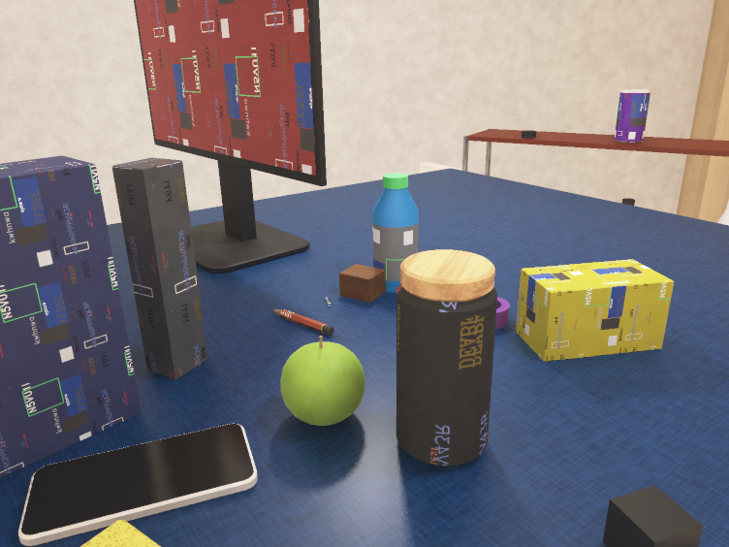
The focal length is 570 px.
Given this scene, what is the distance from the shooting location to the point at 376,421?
1.498 ft

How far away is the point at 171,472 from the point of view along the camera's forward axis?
39.1 centimetres

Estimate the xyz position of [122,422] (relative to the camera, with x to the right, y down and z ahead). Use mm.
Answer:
(-196, 121, 460)

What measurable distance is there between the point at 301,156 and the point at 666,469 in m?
0.486

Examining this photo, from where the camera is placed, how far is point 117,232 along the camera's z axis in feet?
3.180

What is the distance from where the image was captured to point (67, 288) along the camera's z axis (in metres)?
0.403

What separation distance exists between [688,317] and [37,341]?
2.044 feet

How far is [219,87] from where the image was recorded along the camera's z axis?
78.8 centimetres

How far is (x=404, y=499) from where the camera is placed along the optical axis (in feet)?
1.234

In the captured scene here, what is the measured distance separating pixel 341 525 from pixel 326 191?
3.071 ft

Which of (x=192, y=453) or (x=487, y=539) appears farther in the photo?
(x=192, y=453)

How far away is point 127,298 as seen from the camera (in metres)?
0.700

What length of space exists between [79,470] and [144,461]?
0.044m

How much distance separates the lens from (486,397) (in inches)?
15.49

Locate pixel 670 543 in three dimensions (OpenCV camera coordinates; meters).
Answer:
(0.162, 0.143, 0.306)

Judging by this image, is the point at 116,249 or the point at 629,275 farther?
the point at 116,249

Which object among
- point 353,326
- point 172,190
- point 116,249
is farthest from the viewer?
point 116,249

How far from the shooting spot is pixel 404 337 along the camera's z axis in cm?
38.1

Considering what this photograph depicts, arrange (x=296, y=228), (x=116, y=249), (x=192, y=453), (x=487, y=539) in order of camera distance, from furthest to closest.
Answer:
1. (x=296, y=228)
2. (x=116, y=249)
3. (x=192, y=453)
4. (x=487, y=539)

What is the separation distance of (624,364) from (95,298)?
46.0 cm

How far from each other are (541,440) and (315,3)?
47.9cm

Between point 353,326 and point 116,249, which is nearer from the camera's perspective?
point 353,326

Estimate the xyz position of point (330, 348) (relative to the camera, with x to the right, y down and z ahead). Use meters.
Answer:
(-0.027, 0.058, 0.442)
